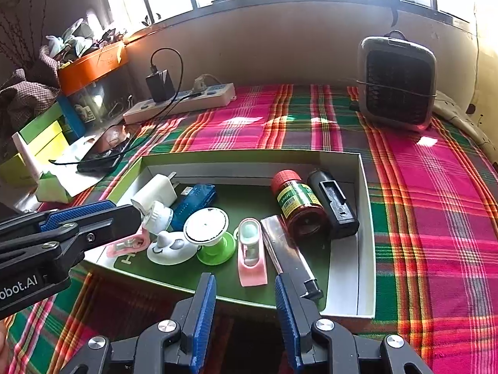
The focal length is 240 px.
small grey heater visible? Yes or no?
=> Yes
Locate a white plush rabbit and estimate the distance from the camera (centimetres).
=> Can't see any white plush rabbit
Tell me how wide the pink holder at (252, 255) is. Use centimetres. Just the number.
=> 1.8
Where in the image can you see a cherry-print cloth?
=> Can't see any cherry-print cloth
